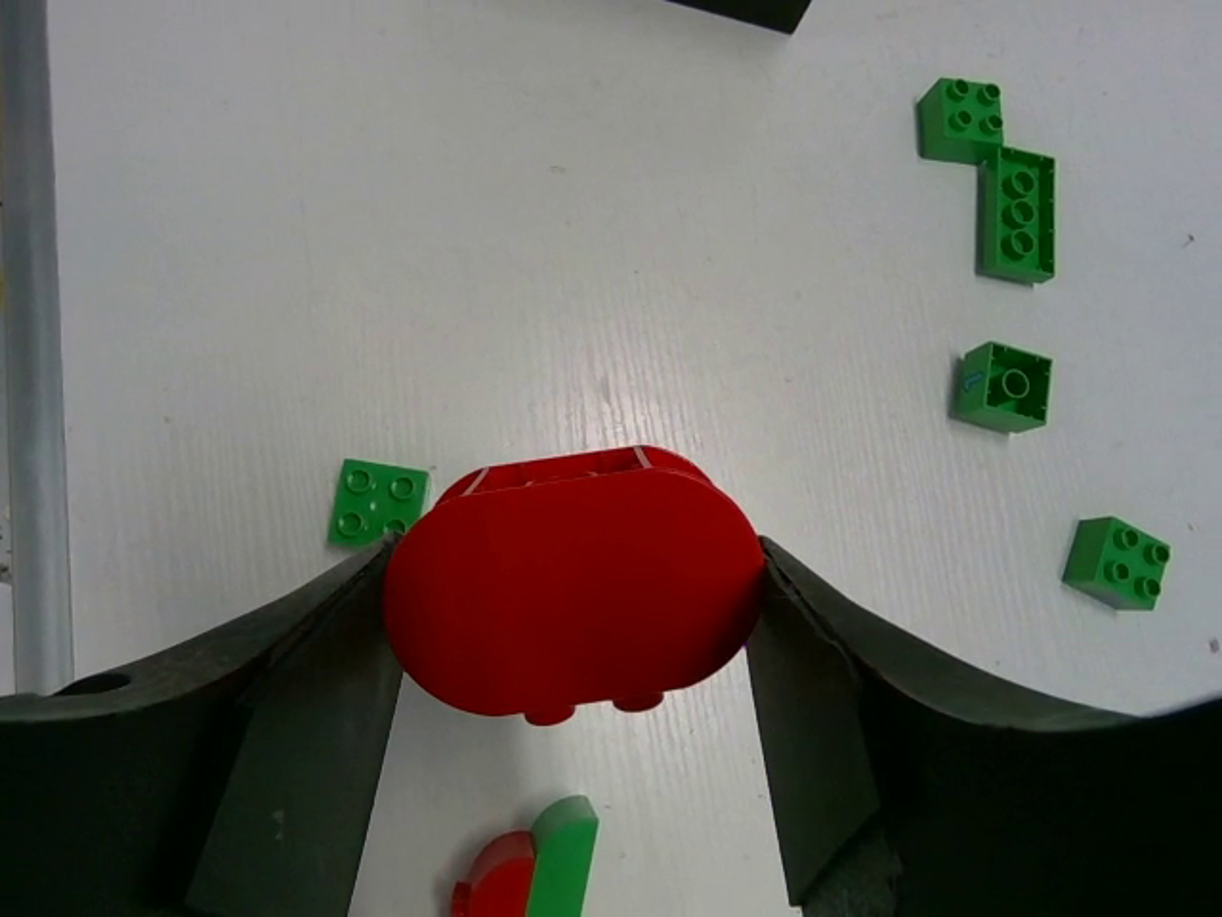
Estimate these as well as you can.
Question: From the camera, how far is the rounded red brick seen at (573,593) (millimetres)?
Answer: 122

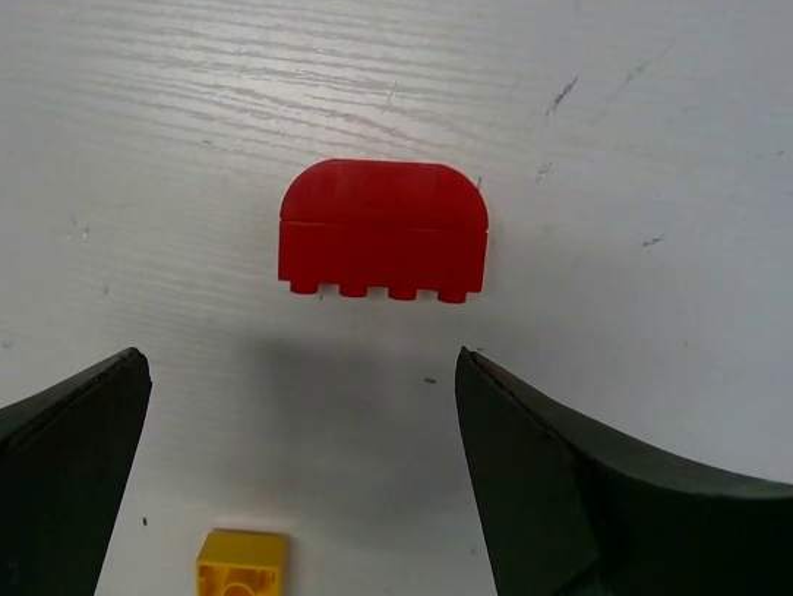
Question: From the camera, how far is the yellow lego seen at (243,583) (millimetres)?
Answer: 217

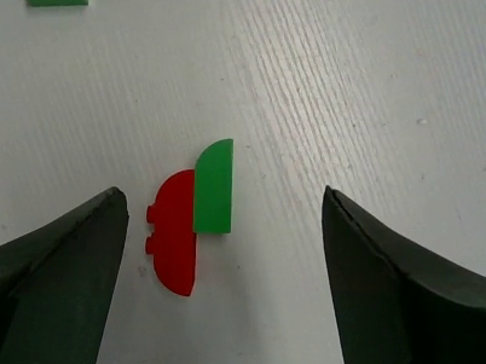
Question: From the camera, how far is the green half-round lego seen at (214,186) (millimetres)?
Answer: 238

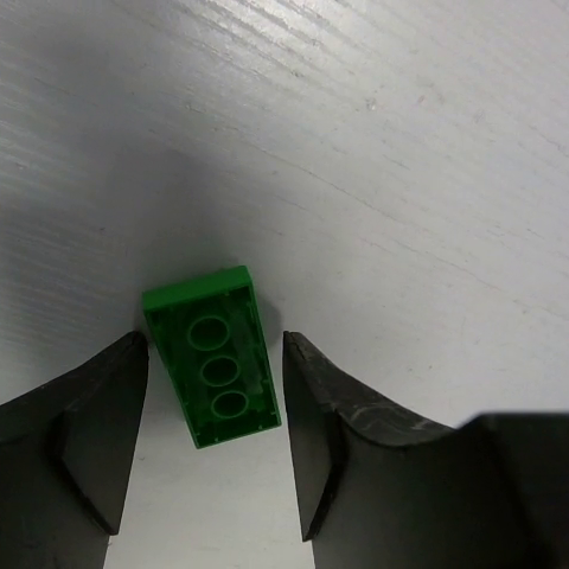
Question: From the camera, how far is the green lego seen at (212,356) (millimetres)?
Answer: 146

